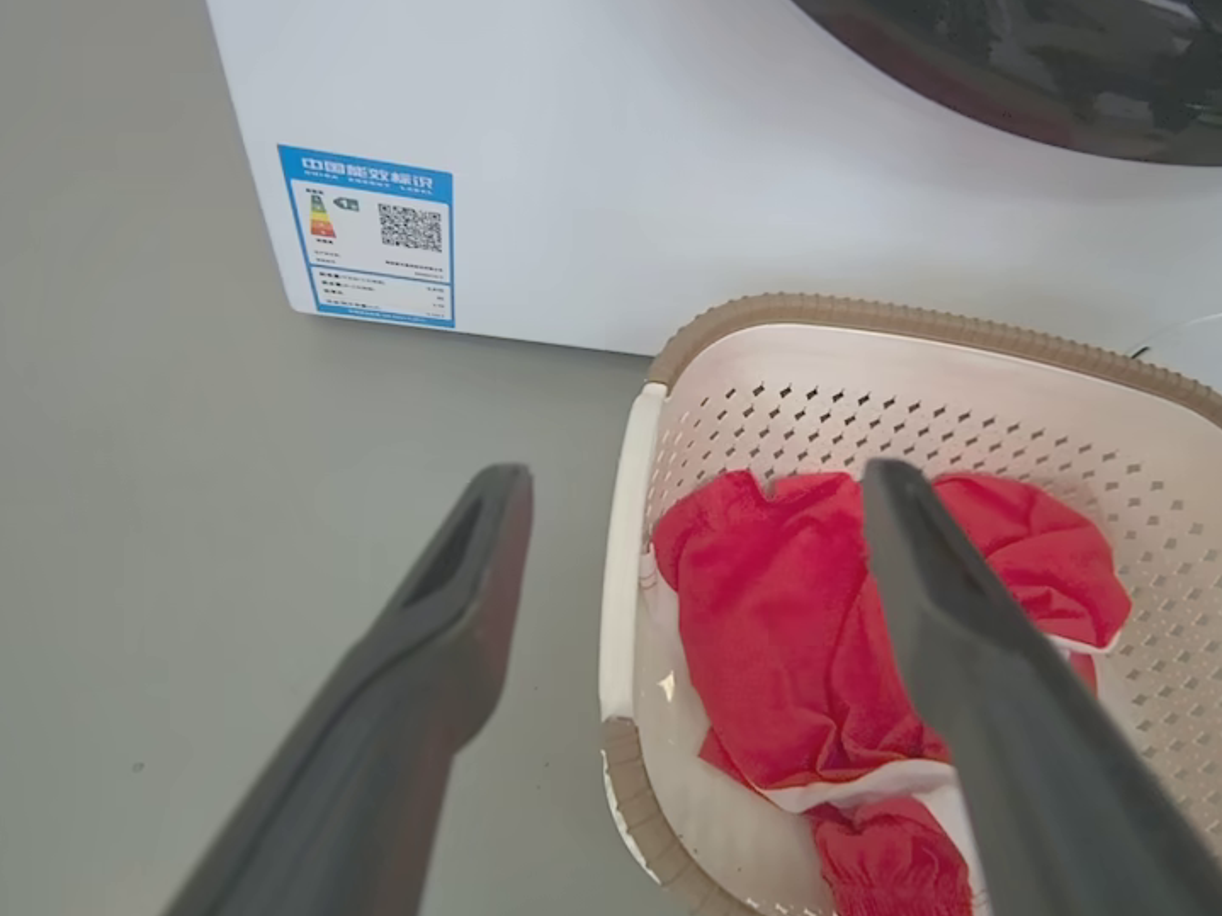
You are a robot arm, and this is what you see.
> Could you tell me the width of the blue-bordered label? Roughly is fine.
7 cm
> what is distance between the laundry basket at [801, 384] and the blue-bordered label at [369, 206]
Roughly is fine.
20 cm
> Estimate the camera's range to the laundry basket. Roughly is fine.
37 cm
> i need the depth for the blue-bordered label
Roughly is fine.
36 cm
